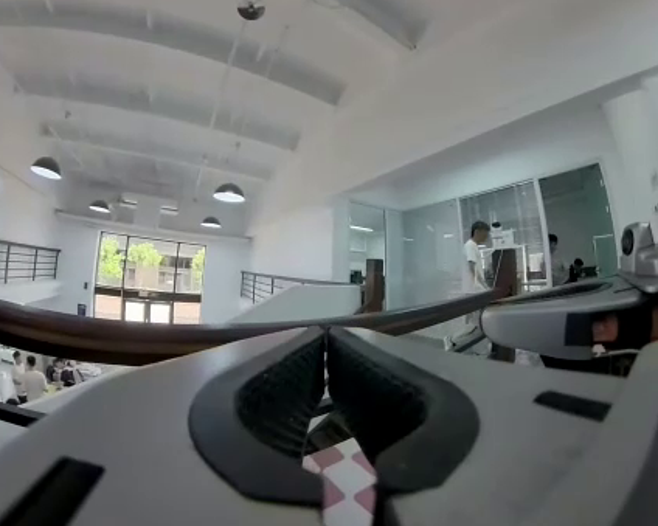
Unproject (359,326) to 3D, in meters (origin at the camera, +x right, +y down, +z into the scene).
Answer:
(0.079, 0.170, 0.623)

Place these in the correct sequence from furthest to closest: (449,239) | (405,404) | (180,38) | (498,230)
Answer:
(449,239), (498,230), (180,38), (405,404)

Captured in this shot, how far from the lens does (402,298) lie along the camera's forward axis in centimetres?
452.8

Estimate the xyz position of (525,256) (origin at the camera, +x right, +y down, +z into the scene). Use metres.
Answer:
(2.794, 0.024, 2.817)

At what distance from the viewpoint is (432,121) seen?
1811 millimetres

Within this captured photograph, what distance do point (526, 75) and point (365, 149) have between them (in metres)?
1.89

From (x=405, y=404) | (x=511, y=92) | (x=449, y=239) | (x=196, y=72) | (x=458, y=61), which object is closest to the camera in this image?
(x=405, y=404)

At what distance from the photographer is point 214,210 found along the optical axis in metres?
5.81

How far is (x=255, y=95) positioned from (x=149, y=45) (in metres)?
1.67

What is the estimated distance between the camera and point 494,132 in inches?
55.72

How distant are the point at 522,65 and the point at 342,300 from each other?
2.64 metres

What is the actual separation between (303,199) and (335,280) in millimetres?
1549

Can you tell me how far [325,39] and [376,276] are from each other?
9.413 feet

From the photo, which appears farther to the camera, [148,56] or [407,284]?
[407,284]

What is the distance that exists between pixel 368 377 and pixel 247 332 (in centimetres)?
43.0

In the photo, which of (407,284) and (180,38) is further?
(407,284)

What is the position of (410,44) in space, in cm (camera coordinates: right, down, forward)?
(94.0, -237.7, 182.1)

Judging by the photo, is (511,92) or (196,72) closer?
(511,92)

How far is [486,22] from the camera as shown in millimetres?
1142

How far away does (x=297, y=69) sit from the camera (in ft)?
8.30

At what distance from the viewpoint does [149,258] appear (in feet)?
16.98

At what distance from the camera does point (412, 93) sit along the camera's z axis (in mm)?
1963

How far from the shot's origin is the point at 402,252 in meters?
4.56
